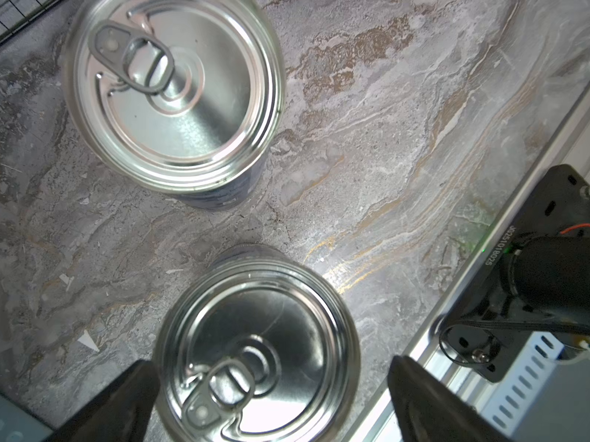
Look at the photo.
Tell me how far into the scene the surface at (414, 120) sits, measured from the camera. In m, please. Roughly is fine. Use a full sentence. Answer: The distance from the camera to the surface at (414, 120) is 0.24 m.
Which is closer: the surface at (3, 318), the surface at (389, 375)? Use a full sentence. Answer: Looking at the surface at (3, 318) and the surface at (389, 375), what sits nearer the lens is the surface at (389, 375).
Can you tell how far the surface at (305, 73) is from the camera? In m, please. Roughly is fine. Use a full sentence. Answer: The range from the camera to the surface at (305, 73) is 0.22 m.
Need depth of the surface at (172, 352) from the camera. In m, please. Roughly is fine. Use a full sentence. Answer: The camera sees the surface at (172, 352) at a depth of 0.09 m.
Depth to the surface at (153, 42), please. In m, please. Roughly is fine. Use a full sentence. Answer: The picture puts the surface at (153, 42) at a depth of 0.09 m.
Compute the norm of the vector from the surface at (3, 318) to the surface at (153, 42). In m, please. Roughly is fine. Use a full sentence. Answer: Between the surface at (3, 318) and the surface at (153, 42), the distance is 0.23 m.
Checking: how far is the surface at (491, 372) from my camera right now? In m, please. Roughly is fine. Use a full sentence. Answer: The surface at (491, 372) appears at a camera distance of 0.24 m.
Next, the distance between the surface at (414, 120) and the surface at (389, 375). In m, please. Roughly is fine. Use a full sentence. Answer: Measured in 3D, the distance from the surface at (414, 120) to the surface at (389, 375) is 0.21 m.
